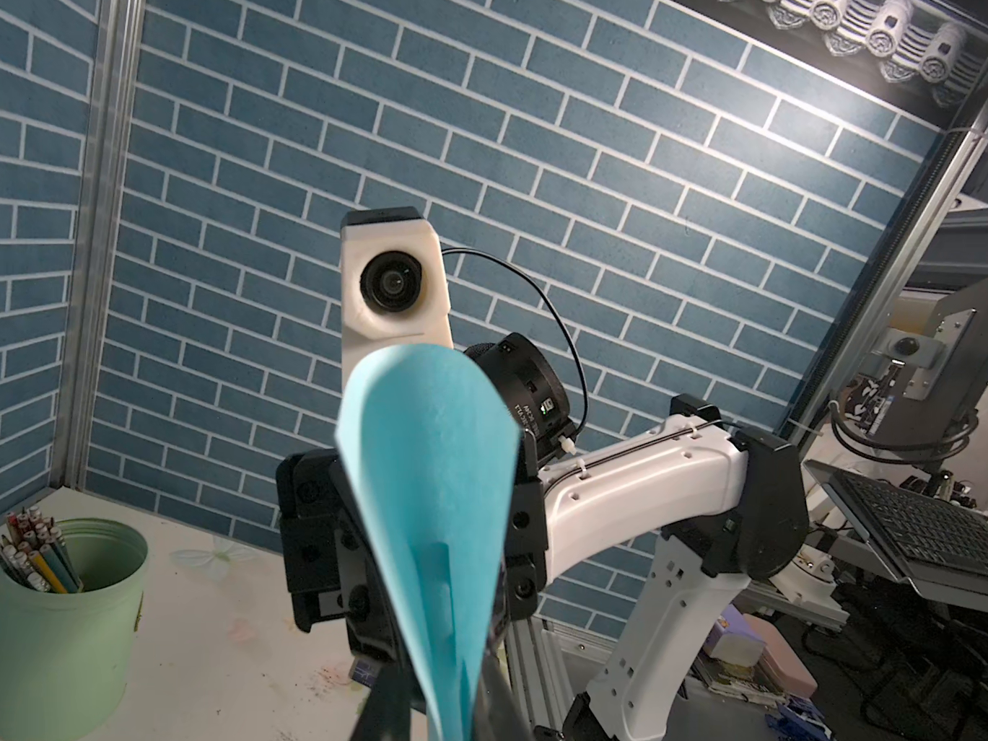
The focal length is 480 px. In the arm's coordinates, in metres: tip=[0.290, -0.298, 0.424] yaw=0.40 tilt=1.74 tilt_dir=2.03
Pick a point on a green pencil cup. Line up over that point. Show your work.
Green pencil cup: pixel (62, 636)
Where the gripper would land: (439, 666)
Gap right in the picture ≈ -0.224 m
Gap up in the picture ≈ 0.245 m
Picture right, in the arm's axes = (cos(yaw), sin(yaw)) = (cos(0.40), sin(0.40)) = (0.921, 0.389)
Picture up, in the arm's axes = (-sin(yaw), cos(yaw)) = (-0.389, 0.921)
Move = gap right · picture right + gap up · picture up = -0.224 · (0.921, 0.389) + 0.245 · (-0.389, 0.921) = (-0.302, 0.139) m
Goal = tip + move = (0.290, -0.298) + (-0.302, 0.139) = (-0.012, -0.159) m
Distance to move = √((-0.302)² + 0.139²) = 0.332 m
Already lined up (within 0.02 m)? 0.332 ≥ 0.02, so no
